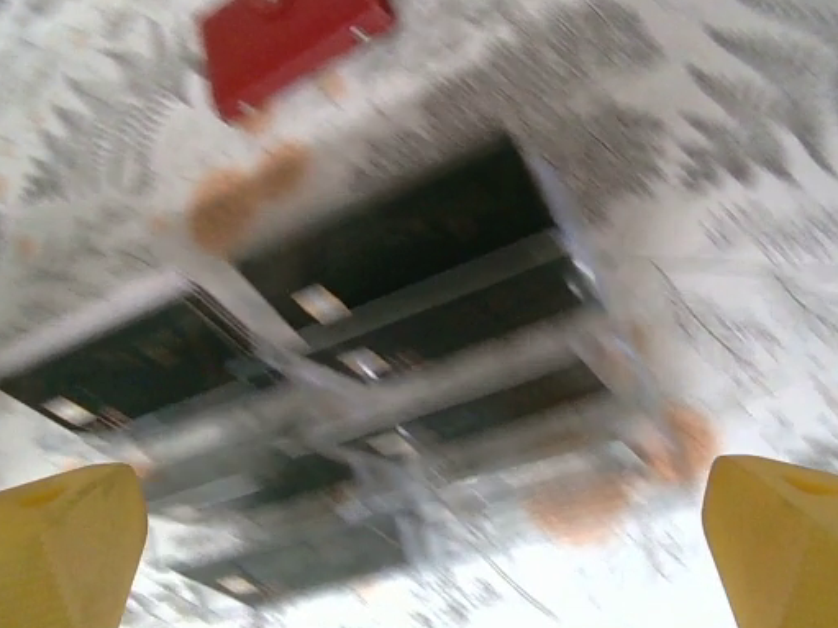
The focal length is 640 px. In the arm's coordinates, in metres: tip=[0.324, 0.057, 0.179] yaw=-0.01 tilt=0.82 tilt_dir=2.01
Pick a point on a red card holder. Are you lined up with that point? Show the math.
Red card holder: at (315, 0)
Going straight down, the gripper lands at: (604, 450)
Offset right in the picture ≈ -0.119 m
Offset up in the picture ≈ 0.218 m
Picture right, in the arm's axes = (cos(yaw), sin(yaw)) = (cos(-0.01), sin(-0.01)) = (1.000, -0.010)
Picture up, in the arm's axes = (-sin(yaw), cos(yaw)) = (0.010, 1.000)
Move = offset right · picture right + offset up · picture up = -0.119 · (1.000, -0.010) + 0.218 · (0.010, 1.000) = (-0.117, 0.219) m
New position = tip + move = (0.324, 0.057) + (-0.117, 0.219) = (0.207, 0.276) m
Length of the move = √((-0.117)² + 0.219²) = 0.248 m
Lined up (within 0.02 m)? 0.248 ≥ 0.02, so no
